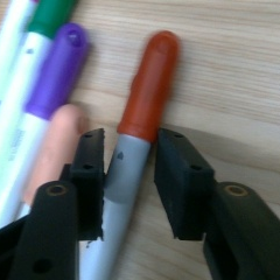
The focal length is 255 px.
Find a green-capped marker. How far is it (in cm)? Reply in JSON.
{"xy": [49, 14], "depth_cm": 12.1}
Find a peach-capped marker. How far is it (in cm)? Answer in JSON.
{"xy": [57, 145], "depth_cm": 11.1}
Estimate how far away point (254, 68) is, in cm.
10.6
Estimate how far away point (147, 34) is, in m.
0.121
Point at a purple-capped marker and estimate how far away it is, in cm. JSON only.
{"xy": [57, 70], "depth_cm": 11.6}
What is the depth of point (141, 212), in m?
0.111
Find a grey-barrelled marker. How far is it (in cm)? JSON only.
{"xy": [142, 117], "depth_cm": 10.5}
